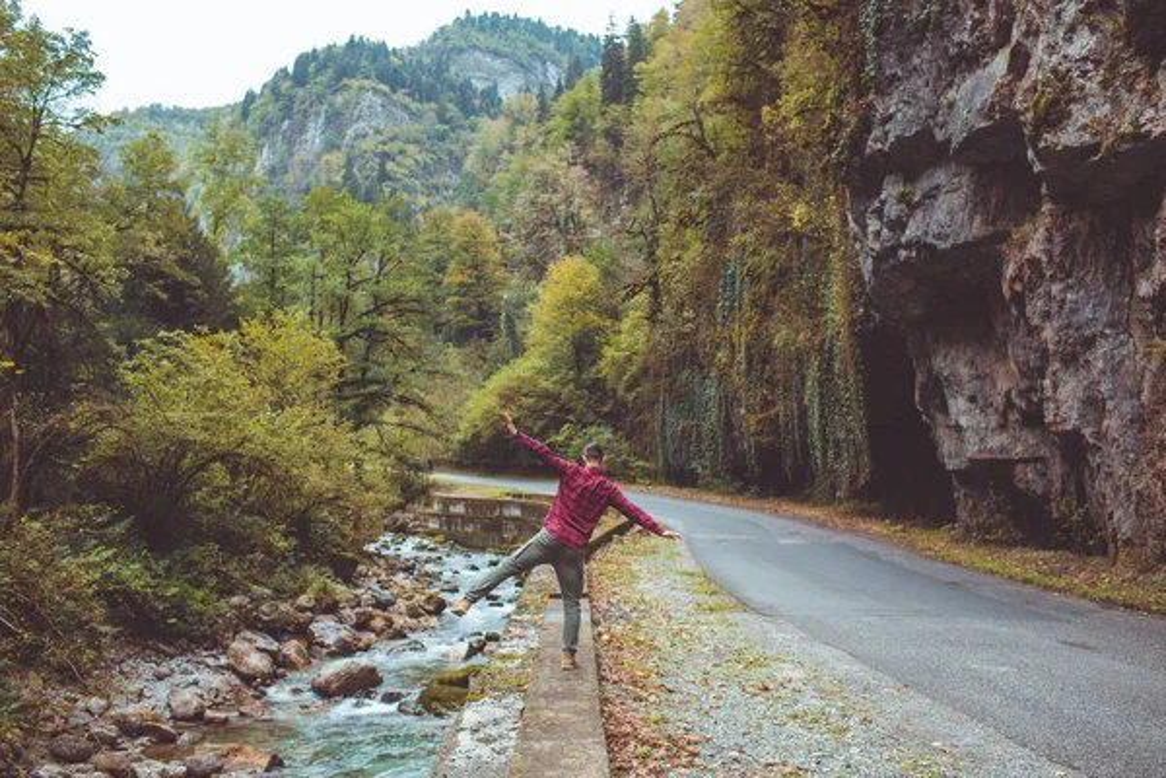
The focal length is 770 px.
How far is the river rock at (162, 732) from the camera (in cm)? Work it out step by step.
Endpoints: (142, 728), (178, 735)
Actual span ~ 38.5 cm
Span in the image = sqrt((178 - 142)**2 + (735 - 728)**2) = 37 px
Depth = focal length * actual span / span in the image = 770 * 38.5 / 37 = 801.2 cm
